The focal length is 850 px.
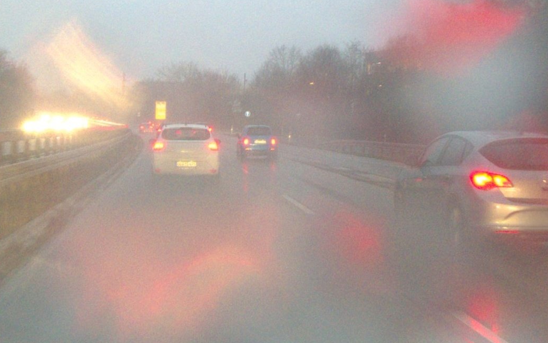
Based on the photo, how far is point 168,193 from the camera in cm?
2008

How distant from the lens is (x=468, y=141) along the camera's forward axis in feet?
31.0

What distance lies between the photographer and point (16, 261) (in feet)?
30.7

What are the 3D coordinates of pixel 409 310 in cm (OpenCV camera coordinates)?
(112, 109, 722)

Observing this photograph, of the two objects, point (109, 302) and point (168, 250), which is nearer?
point (109, 302)

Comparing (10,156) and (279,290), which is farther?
(10,156)

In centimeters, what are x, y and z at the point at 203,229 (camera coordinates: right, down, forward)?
(-167, 131, 2019)

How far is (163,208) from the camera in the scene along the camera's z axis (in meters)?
20.0

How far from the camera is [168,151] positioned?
20126 millimetres

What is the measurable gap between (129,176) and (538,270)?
1245cm

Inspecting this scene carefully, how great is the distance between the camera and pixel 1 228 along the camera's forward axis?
11665 mm

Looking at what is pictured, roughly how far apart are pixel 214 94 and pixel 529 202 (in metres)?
11.7

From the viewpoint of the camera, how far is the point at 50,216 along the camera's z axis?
13.4 metres

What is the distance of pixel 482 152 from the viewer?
9.50m

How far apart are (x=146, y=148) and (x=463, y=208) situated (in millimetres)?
11232

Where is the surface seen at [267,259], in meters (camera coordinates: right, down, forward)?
(-0.08, 0.96, 9.85)

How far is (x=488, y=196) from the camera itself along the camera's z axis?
31.3 feet

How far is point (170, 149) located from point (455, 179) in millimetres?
11503

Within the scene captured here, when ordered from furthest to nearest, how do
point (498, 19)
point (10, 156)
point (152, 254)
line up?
point (498, 19), point (152, 254), point (10, 156)

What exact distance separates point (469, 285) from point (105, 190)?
1212 cm

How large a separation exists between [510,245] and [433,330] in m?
2.93

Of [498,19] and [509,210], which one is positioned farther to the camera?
[498,19]

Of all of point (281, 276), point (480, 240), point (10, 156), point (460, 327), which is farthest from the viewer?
point (10, 156)
